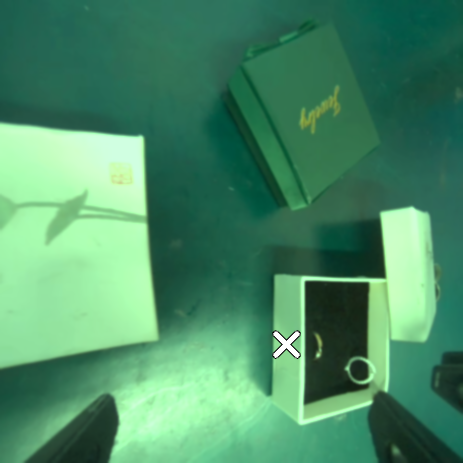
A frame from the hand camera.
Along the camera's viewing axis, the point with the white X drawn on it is 0.170 meters out.
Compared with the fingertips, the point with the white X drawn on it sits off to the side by 0.028 meters to the right.
